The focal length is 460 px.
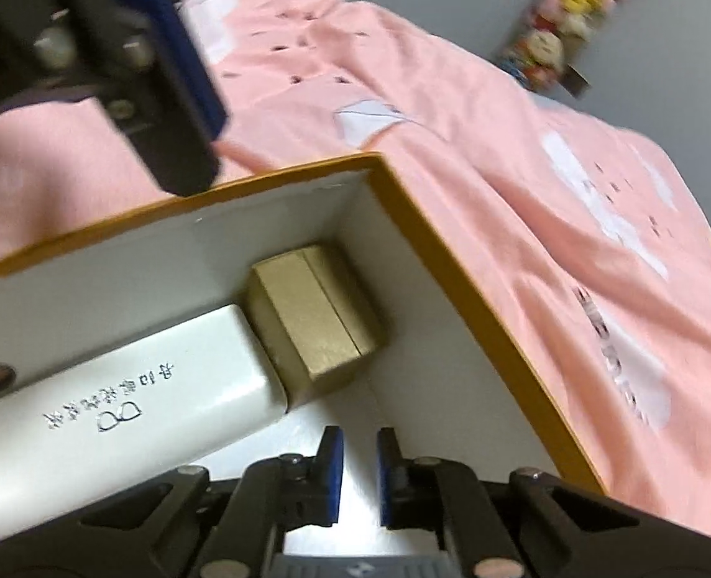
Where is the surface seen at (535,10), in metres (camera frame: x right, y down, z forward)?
(0.731, -1.174, 1.580)

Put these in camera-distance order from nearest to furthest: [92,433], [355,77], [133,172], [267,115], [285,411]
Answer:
[92,433], [133,172], [285,411], [267,115], [355,77]

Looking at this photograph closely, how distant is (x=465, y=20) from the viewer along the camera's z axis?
159.4 cm

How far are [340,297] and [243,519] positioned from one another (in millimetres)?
150

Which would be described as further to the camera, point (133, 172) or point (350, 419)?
point (350, 419)

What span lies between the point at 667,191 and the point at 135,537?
942 millimetres

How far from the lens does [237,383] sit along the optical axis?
0.209 metres

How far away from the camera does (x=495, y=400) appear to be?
0.558 feet

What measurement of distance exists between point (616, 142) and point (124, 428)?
0.843 meters

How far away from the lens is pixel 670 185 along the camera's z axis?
76.9 centimetres

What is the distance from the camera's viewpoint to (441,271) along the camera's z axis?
0.575 ft

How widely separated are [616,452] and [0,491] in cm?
37.1

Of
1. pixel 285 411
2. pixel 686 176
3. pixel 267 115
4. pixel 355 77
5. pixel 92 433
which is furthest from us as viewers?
pixel 686 176

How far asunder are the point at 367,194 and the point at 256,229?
0.049m

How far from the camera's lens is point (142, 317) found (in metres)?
0.187

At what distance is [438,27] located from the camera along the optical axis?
157.7 cm

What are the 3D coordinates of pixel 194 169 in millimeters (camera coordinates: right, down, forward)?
(-38, -29, 104)

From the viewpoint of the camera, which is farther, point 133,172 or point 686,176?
point 686,176

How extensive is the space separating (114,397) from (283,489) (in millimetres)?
135

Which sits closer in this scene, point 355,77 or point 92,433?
point 92,433

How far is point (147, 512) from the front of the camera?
74 millimetres

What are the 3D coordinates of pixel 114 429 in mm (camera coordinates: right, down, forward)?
(-107, 60, 180)

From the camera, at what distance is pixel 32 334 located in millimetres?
144
